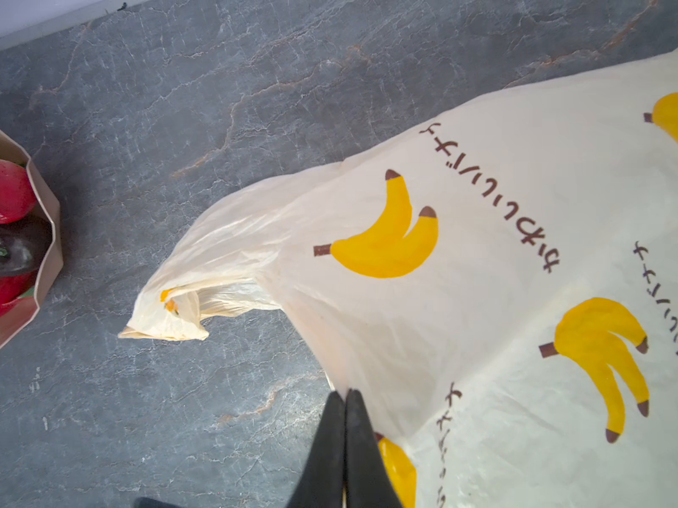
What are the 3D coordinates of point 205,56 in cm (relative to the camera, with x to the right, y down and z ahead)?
(-14.8, -20.6, 31.3)

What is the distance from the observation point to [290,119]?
294 millimetres

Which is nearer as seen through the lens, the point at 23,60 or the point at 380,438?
the point at 380,438

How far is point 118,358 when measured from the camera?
361 millimetres

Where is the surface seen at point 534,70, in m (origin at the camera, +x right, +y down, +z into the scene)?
(0.170, -0.150, 0.241)

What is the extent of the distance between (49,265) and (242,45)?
303 mm

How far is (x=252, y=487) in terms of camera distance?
0.33 metres

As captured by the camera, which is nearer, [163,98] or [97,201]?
[163,98]

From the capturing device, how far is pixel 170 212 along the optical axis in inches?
13.11

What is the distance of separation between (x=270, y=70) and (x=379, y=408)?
1.026ft

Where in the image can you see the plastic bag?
(504,286)

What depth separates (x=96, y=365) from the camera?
0.37 metres

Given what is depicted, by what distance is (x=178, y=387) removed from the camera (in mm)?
342

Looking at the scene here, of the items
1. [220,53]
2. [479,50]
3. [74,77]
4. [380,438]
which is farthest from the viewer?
[74,77]

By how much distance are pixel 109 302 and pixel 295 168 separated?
0.29 meters

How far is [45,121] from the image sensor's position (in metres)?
0.37

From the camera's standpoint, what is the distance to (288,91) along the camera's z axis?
29.3 centimetres

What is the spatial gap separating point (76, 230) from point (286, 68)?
1.074 feet
